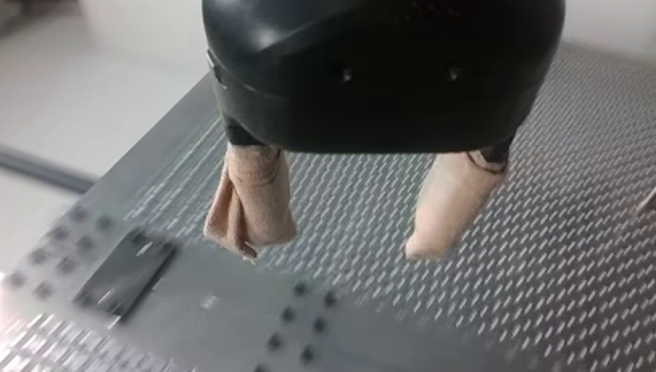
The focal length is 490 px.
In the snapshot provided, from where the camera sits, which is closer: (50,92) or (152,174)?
(152,174)

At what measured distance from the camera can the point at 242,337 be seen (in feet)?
1.383

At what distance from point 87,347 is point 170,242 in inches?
4.73

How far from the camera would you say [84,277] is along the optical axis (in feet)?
1.488

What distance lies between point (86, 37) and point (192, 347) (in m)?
2.221

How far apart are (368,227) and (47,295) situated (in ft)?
1.020

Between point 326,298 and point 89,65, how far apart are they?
6.594 feet

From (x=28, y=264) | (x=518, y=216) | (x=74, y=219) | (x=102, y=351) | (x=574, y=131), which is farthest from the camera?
(x=574, y=131)

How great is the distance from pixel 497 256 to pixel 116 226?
39.2 cm

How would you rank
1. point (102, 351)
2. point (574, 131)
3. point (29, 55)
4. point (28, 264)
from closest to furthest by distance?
point (102, 351)
point (28, 264)
point (574, 131)
point (29, 55)

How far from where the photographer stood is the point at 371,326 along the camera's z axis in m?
0.439

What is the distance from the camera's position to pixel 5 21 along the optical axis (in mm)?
2276

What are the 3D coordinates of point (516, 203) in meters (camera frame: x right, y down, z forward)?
(0.218, 0.021, 0.568)

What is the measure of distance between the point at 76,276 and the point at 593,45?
0.882m

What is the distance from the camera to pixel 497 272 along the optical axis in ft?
1.623

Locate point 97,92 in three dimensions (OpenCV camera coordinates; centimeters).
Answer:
(-91.1, -36.9, 195.5)

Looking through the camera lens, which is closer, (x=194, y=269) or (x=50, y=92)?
(x=194, y=269)

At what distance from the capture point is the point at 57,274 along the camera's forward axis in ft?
1.487

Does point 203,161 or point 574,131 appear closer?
point 203,161

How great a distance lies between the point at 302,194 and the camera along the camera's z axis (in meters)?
0.551

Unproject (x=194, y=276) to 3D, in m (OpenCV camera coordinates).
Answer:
(-0.127, 0.086, 0.462)

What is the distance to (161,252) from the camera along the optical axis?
18.81 inches

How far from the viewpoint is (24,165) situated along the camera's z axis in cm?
61.2
